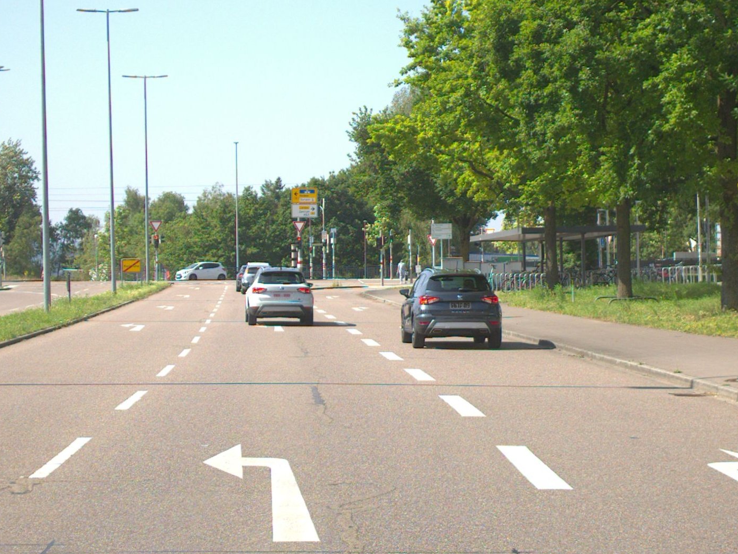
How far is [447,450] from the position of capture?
14.6 meters

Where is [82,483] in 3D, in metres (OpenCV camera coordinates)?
(-1.92, 1.37, 12.12)

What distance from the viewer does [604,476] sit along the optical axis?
1299cm

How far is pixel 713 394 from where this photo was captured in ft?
71.8

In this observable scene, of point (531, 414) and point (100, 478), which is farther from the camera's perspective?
point (531, 414)

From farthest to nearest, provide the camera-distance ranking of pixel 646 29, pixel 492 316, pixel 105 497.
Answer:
pixel 646 29, pixel 492 316, pixel 105 497

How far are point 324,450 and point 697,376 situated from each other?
35.3 ft

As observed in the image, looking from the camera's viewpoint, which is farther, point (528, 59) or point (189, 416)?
point (528, 59)

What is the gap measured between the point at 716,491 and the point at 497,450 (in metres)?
2.83

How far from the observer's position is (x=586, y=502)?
38.3ft

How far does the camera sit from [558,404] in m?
19.9

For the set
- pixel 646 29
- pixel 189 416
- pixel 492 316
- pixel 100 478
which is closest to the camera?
pixel 100 478

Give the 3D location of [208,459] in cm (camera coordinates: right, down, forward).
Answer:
(-124, 140, 1400)

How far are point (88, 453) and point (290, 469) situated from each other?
6.55ft

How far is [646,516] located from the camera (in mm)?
11062

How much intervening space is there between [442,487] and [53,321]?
98.1ft

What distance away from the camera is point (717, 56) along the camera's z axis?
133ft

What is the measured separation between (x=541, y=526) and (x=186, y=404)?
907cm

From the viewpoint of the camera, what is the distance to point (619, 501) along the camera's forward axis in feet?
38.3

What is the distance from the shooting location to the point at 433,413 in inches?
722

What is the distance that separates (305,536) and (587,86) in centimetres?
3300

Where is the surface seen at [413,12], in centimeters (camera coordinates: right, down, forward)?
(173, -1008, 6948)
